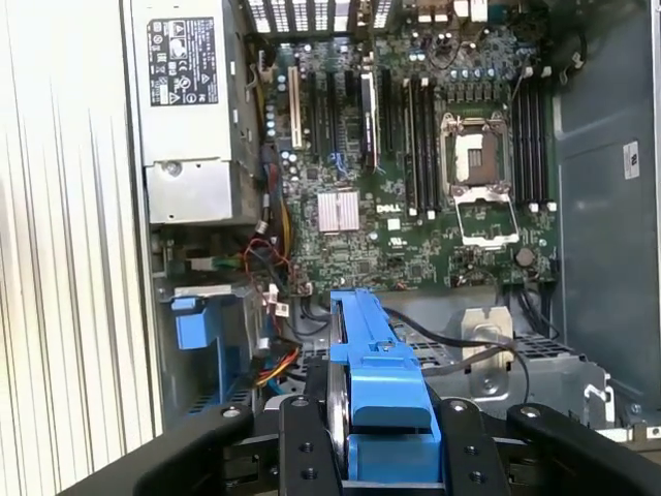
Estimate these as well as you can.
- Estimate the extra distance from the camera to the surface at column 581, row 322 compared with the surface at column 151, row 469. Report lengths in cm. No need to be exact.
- approx. 35 cm
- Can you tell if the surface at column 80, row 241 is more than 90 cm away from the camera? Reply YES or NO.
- NO
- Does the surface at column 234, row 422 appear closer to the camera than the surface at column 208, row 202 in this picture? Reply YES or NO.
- YES
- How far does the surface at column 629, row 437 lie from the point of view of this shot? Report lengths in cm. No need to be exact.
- approx. 33 cm
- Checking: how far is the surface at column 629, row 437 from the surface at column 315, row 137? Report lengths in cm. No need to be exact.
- approx. 40 cm
